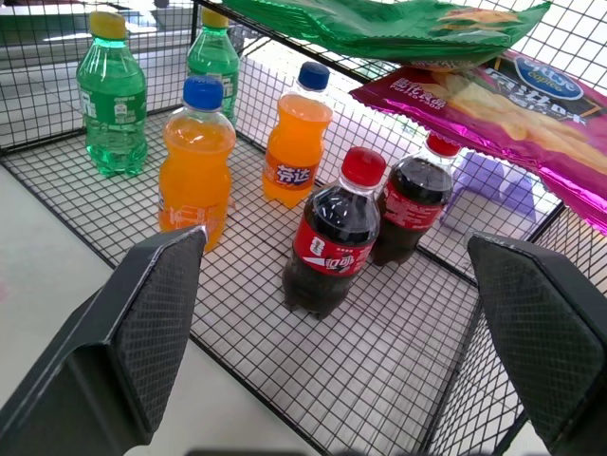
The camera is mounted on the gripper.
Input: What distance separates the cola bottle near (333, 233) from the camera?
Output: Approx. 27.4 cm.
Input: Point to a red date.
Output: Red date not found.
